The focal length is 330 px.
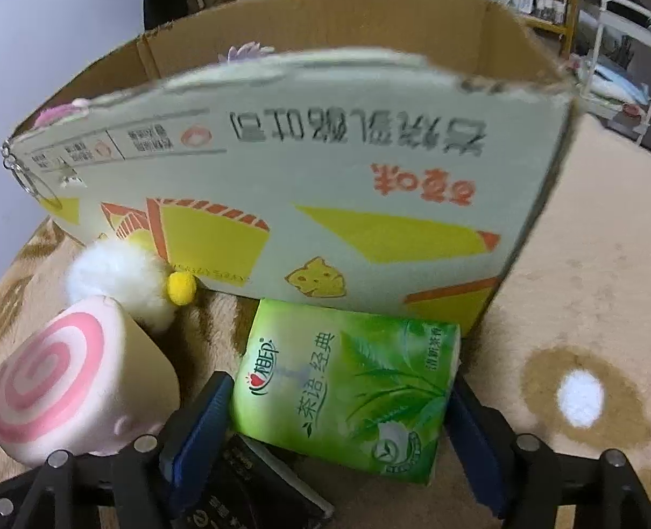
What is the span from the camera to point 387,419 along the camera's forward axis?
0.295 ft

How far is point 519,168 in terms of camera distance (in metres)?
0.061

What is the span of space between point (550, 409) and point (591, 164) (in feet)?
0.691

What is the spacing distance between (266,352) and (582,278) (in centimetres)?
16.5

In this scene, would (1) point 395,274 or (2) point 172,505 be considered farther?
(1) point 395,274

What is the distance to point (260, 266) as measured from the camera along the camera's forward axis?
128 mm

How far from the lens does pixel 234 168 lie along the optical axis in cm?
8.6

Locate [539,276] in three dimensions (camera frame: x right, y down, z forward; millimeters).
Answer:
(111, 4, 147)

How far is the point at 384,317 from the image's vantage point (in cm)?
10.8

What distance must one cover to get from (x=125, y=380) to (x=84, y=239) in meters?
0.123

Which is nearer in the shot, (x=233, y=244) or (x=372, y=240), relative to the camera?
(x=372, y=240)

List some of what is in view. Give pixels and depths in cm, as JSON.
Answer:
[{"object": "green tissue pack", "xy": [346, 390], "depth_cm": 9.7}, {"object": "carpet", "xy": [607, 309], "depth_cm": 12.8}]

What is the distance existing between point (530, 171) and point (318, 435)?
0.093m

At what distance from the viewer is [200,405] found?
0.298ft

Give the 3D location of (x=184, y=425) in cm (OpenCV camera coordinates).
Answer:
(-4.0, 4.5, 8.0)

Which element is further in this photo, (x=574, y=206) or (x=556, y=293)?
(x=574, y=206)

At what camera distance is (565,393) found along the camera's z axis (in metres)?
0.111

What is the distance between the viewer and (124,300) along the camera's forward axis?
121mm
